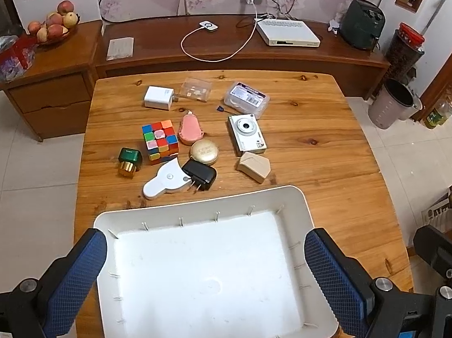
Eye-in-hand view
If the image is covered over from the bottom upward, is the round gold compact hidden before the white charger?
yes

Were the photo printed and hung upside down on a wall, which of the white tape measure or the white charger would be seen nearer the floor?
the white charger

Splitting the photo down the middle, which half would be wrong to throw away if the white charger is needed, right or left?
left

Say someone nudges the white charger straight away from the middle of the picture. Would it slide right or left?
left

